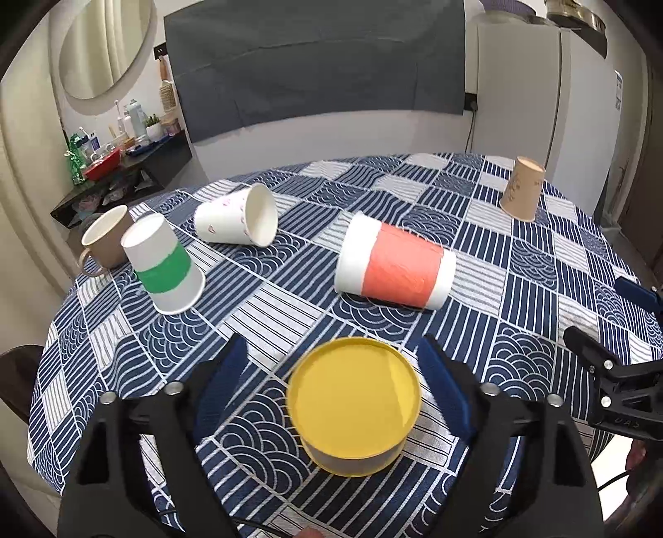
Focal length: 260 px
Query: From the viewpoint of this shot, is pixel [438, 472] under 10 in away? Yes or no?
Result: Yes.
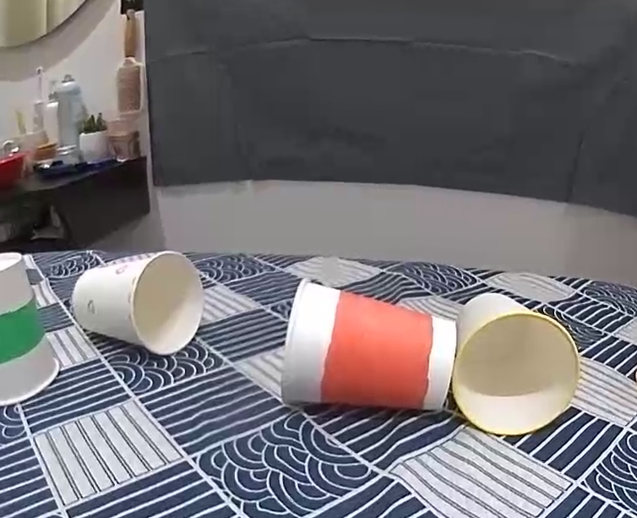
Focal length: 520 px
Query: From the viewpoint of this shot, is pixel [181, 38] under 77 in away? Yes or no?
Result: Yes.
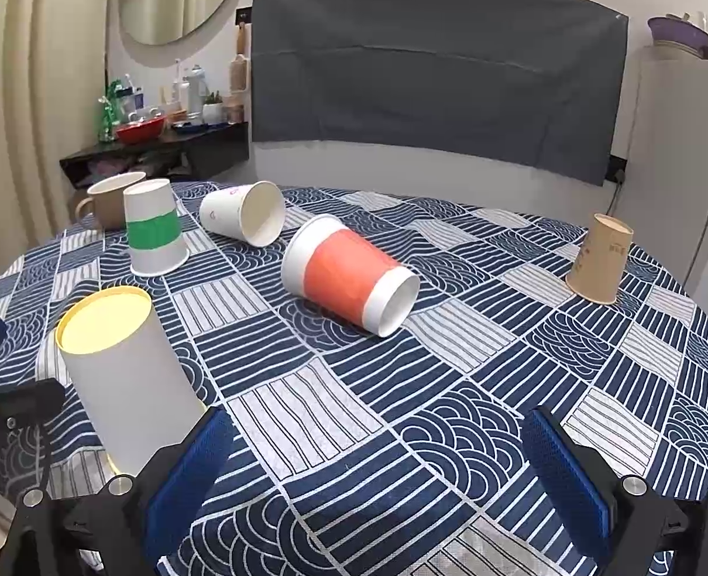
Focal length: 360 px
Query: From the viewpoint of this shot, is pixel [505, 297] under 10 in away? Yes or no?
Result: No.
